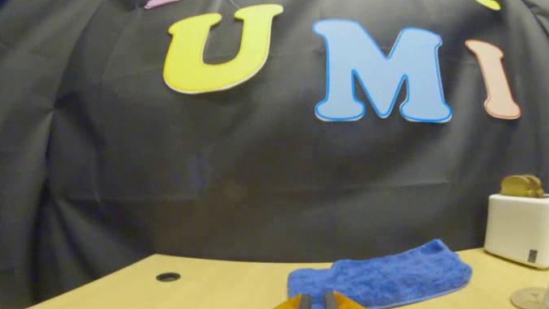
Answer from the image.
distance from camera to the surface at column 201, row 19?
0.655 meters, roughly.
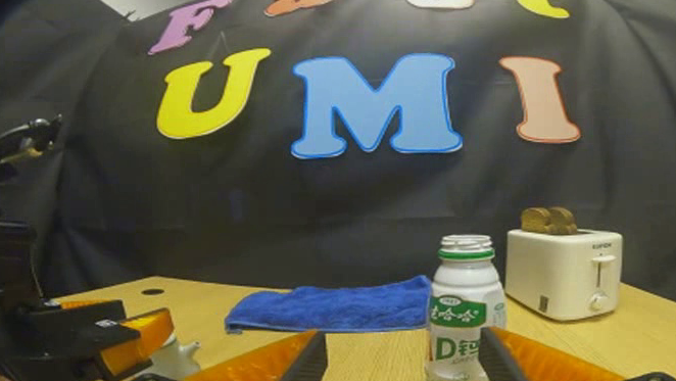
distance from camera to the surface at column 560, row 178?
0.541 meters, roughly.
